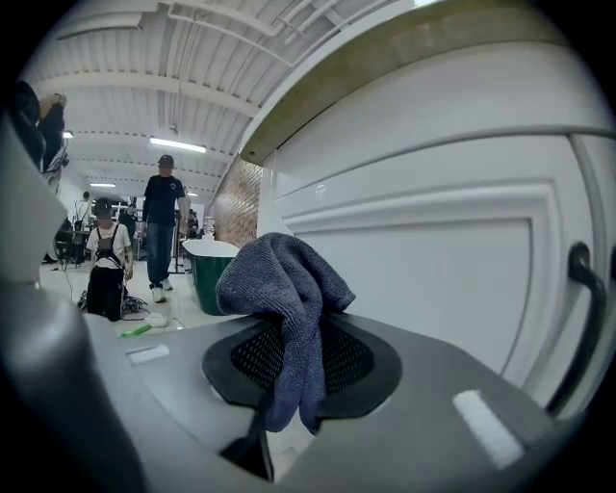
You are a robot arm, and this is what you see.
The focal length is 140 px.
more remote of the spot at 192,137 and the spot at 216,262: The spot at 192,137.
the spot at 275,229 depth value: 183 mm.
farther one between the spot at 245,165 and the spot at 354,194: The spot at 245,165.
